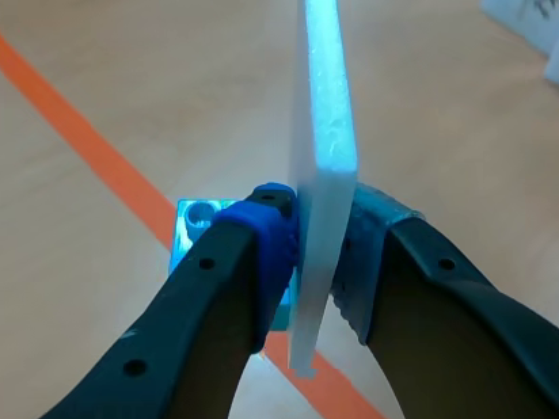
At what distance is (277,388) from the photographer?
234 millimetres

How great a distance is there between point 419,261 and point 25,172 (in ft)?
0.925

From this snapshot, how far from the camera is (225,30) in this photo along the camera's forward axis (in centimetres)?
40.8

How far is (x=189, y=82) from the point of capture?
14.43 inches

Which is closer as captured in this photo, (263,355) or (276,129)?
(263,355)

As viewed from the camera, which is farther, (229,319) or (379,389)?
(379,389)

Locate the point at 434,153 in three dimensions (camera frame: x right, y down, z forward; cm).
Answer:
(9.5, -3.4, 32.6)

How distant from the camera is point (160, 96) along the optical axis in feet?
1.169

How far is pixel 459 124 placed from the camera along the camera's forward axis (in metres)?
0.344

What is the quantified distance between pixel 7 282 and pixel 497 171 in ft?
0.908

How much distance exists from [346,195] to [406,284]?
0.072ft

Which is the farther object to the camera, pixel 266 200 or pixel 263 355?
pixel 263 355

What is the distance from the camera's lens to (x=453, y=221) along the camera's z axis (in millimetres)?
293

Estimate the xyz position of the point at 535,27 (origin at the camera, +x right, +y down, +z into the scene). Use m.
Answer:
(0.196, -0.139, 0.404)

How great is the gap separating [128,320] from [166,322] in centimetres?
18.8

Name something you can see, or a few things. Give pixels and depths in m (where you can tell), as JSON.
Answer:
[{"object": "leaf card", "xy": [322, 92], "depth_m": 0.089}, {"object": "blue block", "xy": [194, 225]}]

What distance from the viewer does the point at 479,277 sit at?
8.9 centimetres

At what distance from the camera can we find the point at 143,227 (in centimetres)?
28.7
